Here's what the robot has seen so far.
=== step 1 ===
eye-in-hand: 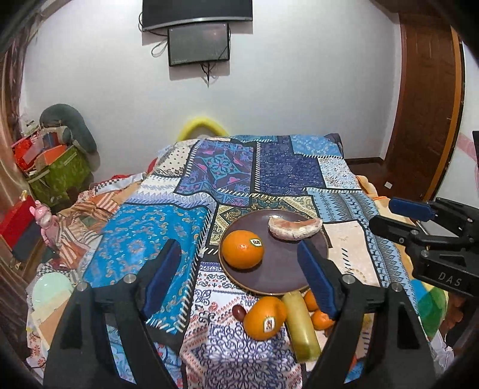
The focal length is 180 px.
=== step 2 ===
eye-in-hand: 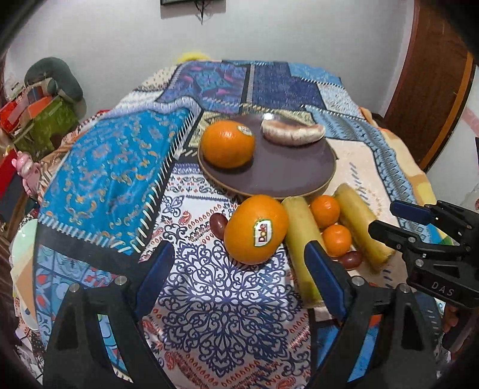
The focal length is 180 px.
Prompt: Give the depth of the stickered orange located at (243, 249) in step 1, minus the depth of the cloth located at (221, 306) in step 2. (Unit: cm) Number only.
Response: 12.7

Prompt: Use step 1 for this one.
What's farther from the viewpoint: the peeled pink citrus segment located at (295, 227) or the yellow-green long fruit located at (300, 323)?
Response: peeled pink citrus segment

